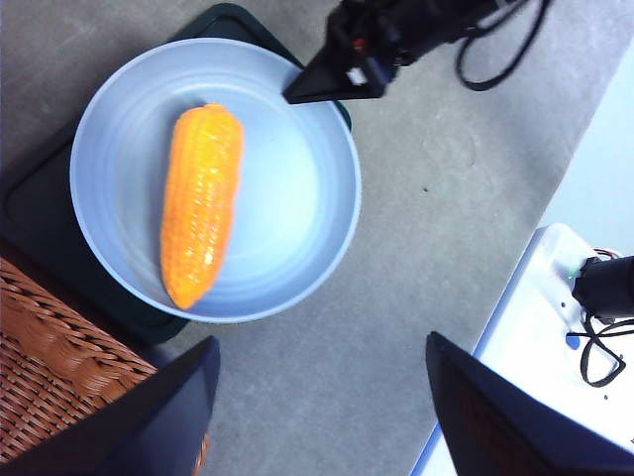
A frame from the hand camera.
Q: Swinging the camera left or right: which one points it more at the corn?
A: Left.
Q: Would panning the wrist camera slightly right bring the corn nearer the image centre?
A: No.
